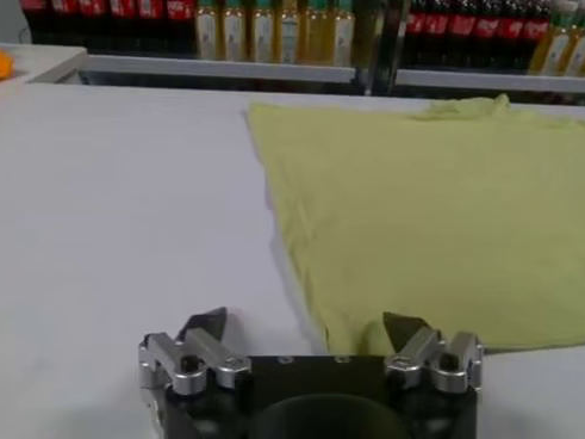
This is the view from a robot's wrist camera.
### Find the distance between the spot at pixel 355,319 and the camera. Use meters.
0.232 meters

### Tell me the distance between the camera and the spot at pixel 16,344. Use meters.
0.198 meters

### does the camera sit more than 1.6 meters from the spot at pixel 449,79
no

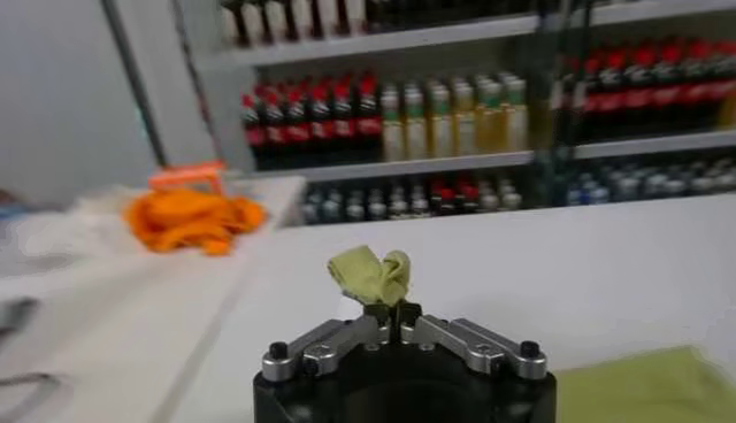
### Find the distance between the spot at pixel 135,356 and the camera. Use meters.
0.448 meters

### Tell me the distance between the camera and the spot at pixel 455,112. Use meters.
1.103 meters

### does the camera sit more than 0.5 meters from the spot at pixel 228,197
yes

